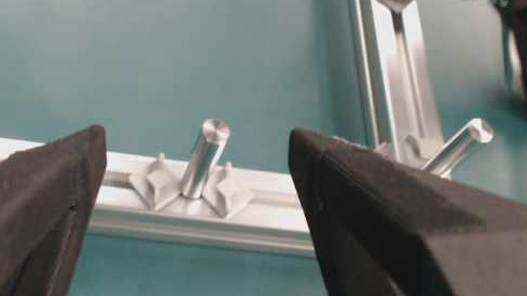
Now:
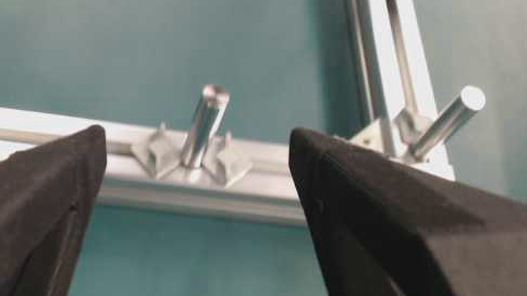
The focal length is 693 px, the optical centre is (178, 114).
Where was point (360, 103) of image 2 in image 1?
[366, 130]
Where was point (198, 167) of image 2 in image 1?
[198, 198]
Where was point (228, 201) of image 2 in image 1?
[228, 233]
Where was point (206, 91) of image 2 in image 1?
[205, 126]
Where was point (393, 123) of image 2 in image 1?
[398, 148]
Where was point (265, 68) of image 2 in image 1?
[267, 88]
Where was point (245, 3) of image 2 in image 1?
[248, 20]
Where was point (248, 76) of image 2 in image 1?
[251, 97]
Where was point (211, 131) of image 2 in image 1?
[211, 165]
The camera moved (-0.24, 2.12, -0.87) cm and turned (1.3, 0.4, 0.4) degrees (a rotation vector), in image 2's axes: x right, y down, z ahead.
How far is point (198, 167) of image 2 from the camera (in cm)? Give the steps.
Match in image 1: (198, 198)
Lens distortion: small
With the camera's turn undone = (198, 198) rotated by (-1.3, -0.4, -0.4) degrees = (194, 214)
Shift in y = 214 - 167 = 47 px
Pixels from centre = 214 - 114 = 100 px
Depth = (focal length * move down - pixels from centre * move ahead) / shift = (693 * 2.12 - 100 * (-0.87)) / 47 = (1469.16 - (-87)) / 47 = 1556.16 / 47 = 33.1 cm
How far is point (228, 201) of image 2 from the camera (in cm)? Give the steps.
Match in image 1: (228, 233)
Lens distortion: small
With the camera's turn undone = (228, 233) rotated by (-1.3, -0.4, -0.4) degrees = (224, 249)
Shift in y = 249 - 201 = 48 px
Pixels from centre = 249 - 114 = 135 px
Depth = (focal length * move down - pixels from centre * move ahead) / shift = (693 * 2.12 - 135 * (-0.87)) / 48 = (1469.16 - (-117.45)) / 48 = 1586.61 / 48 = 33.1 cm
